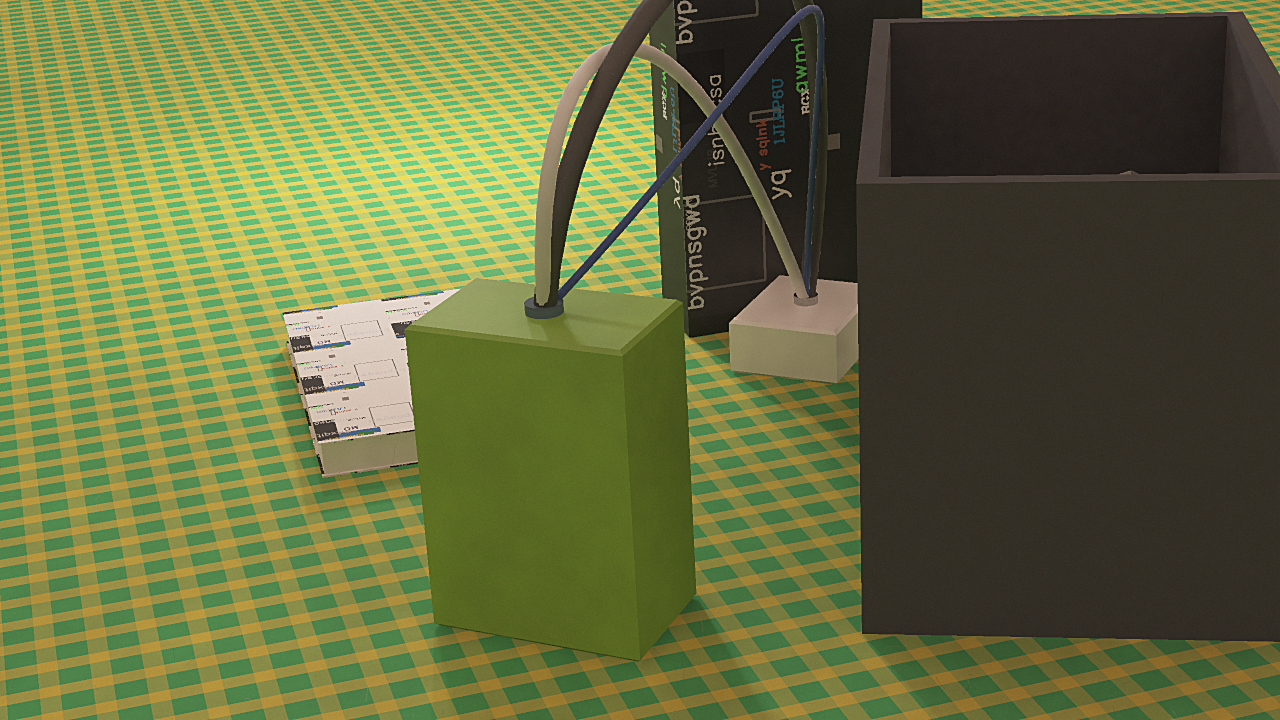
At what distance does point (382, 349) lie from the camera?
1.290m

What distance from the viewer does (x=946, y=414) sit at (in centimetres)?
93.5

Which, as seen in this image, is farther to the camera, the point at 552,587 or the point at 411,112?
the point at 411,112

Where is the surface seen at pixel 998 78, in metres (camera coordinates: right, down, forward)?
(0.199, -0.156, 1.169)

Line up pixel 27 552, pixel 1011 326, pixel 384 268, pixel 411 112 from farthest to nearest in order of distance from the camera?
1. pixel 411 112
2. pixel 384 268
3. pixel 27 552
4. pixel 1011 326

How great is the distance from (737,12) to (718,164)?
9.5 centimetres

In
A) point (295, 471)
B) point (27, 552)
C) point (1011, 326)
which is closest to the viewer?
point (1011, 326)

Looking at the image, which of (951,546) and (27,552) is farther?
(27,552)

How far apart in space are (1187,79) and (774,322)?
0.910ft

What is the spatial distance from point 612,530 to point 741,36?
434mm

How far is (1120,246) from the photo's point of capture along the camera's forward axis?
89.5cm

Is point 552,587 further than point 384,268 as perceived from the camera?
No

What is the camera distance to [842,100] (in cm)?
131.0

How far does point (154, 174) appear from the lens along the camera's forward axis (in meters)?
1.735

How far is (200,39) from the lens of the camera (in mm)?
2178

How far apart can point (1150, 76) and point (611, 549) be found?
17.05 inches

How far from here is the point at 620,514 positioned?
0.941 metres

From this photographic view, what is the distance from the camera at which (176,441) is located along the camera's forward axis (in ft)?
4.033

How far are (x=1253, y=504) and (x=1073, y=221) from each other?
156mm

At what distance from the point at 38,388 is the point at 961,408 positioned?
64.5 centimetres

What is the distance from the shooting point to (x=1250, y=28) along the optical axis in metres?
1.112

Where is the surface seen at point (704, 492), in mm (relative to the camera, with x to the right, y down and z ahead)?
(35, 71, 1131)

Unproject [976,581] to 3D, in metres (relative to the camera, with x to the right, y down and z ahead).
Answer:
(0.154, 0.102, 0.965)
